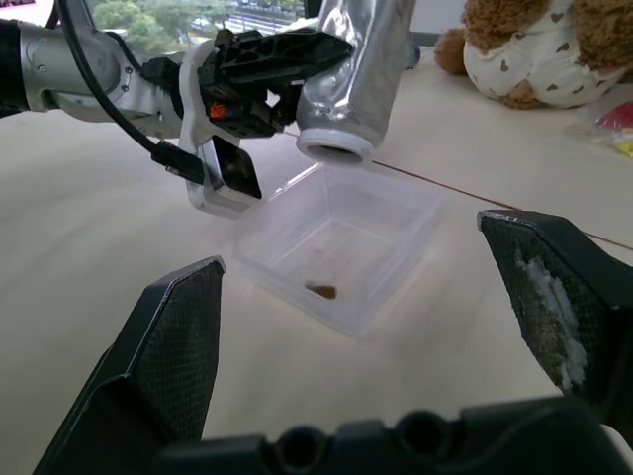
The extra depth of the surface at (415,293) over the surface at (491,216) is 14.5 cm.
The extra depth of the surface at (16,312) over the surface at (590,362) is 19.0 cm.
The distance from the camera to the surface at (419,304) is 23.3 cm.
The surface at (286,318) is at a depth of 22.9 cm.
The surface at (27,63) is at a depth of 24.5 cm.
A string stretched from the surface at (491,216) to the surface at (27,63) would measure 29.1 cm.
